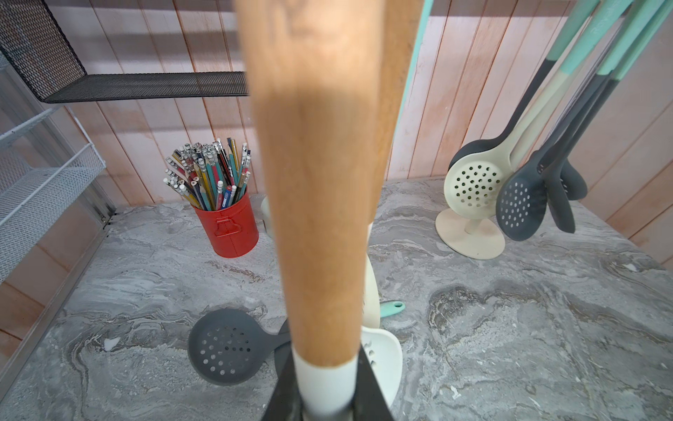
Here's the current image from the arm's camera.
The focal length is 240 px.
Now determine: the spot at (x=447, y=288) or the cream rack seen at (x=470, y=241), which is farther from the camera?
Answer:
cream rack seen at (x=470, y=241)
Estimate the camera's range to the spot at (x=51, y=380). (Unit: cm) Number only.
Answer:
30.9
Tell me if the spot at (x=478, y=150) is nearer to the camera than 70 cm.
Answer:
Yes
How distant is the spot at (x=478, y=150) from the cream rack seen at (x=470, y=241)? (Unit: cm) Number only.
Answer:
18.2
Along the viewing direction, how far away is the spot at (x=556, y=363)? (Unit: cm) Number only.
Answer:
33.7
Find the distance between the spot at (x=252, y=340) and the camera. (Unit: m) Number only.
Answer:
0.344
